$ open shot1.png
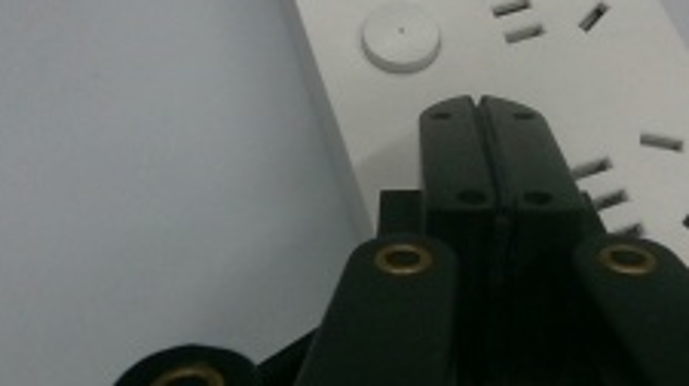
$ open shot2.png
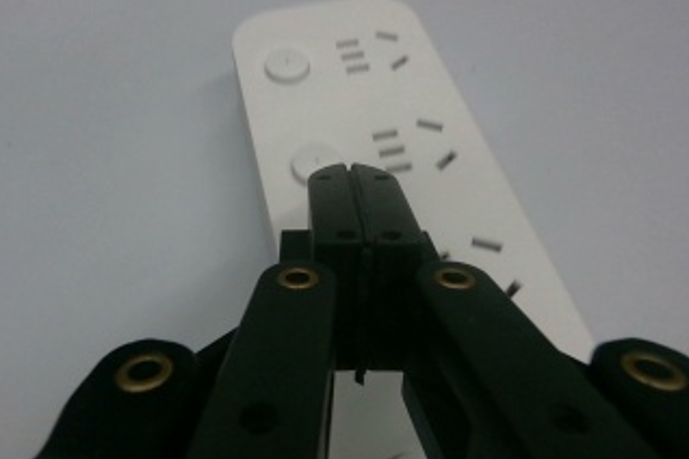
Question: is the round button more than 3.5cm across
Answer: No

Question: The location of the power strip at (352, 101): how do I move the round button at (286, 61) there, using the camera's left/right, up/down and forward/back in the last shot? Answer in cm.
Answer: 2.1cm right / 1.4cm down / 0.5cm back

